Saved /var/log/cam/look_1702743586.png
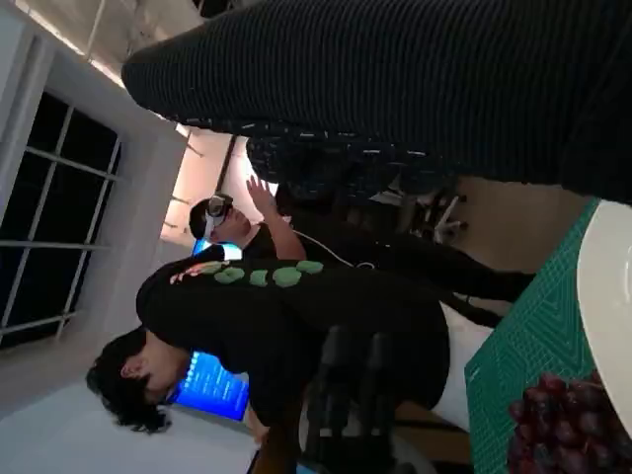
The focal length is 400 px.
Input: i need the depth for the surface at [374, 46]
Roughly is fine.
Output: Approx. 7 cm
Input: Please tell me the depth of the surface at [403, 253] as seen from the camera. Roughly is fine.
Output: Approx. 131 cm
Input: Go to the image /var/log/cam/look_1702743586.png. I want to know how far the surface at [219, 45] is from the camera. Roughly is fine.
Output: Approx. 8 cm
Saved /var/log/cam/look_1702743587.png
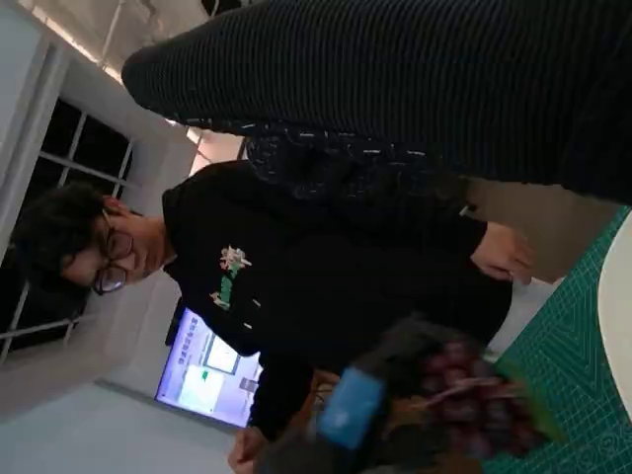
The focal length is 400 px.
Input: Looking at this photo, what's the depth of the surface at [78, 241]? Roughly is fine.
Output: Approx. 58 cm
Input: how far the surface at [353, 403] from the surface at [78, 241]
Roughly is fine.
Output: Approx. 51 cm
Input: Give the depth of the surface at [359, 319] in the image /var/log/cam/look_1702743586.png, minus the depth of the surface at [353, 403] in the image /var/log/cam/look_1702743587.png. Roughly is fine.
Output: 46 cm
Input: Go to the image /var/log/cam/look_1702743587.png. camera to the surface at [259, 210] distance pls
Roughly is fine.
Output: Approx. 65 cm
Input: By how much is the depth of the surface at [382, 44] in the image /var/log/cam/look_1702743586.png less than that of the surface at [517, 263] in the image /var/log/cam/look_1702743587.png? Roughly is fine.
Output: 51 cm
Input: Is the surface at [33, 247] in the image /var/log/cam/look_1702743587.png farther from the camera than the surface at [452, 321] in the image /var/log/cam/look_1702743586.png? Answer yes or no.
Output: No
